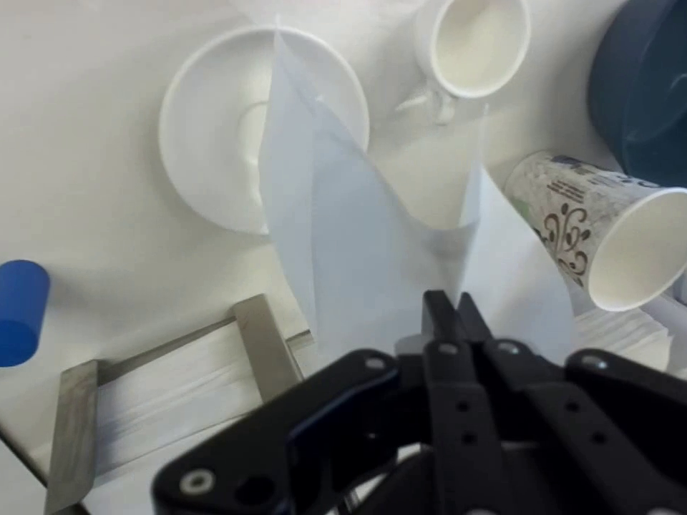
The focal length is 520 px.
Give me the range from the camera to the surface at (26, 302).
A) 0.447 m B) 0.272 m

B

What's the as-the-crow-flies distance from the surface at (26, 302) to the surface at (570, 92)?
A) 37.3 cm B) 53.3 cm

A

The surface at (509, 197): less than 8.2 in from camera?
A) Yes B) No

B

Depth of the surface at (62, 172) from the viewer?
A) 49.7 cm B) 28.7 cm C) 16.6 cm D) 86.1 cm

B

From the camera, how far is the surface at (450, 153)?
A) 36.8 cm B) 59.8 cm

A

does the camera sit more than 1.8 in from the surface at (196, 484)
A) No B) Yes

B

